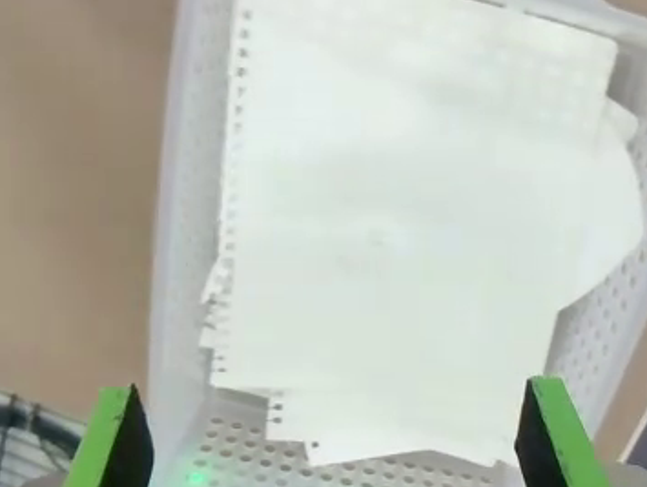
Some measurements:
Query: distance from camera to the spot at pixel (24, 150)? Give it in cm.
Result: 35.4 cm.
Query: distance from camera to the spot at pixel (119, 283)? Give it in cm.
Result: 37.8 cm.
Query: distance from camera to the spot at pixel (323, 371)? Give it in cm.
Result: 36.4 cm.
